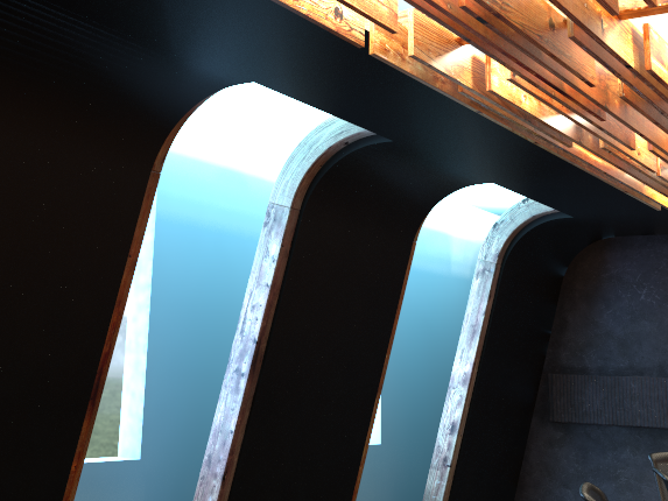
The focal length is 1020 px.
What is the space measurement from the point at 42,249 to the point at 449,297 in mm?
6953

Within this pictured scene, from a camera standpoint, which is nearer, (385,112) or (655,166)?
(385,112)

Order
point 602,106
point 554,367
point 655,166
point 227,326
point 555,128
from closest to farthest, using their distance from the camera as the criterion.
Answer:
point 602,106
point 555,128
point 655,166
point 227,326
point 554,367

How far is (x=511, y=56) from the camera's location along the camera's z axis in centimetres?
412

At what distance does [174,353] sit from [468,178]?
2422 mm

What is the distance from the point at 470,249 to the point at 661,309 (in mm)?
2302

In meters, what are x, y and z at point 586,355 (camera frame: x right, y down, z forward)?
(2.44, 0.99, 10.51)

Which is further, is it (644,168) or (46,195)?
(644,168)

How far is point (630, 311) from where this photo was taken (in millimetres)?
10335

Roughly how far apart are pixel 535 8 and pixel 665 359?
6.85 meters

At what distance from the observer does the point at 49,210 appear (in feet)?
15.7

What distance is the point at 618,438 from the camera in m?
10.3

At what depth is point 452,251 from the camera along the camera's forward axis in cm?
1140

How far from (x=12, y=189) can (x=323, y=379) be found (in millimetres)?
3194

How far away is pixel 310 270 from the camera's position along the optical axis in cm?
679

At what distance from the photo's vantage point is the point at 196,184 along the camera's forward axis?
7.57m

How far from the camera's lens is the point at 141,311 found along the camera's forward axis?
7.12m

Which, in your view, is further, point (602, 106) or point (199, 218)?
point (199, 218)

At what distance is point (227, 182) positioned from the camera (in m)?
7.91

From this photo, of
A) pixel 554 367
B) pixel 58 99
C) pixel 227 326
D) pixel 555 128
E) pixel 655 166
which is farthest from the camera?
pixel 554 367

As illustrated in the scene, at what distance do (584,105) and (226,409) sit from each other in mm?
3003

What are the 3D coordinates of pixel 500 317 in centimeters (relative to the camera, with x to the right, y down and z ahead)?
(148, 58, 956)

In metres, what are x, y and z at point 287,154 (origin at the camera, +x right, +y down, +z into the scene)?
(-0.39, -0.81, 8.65)
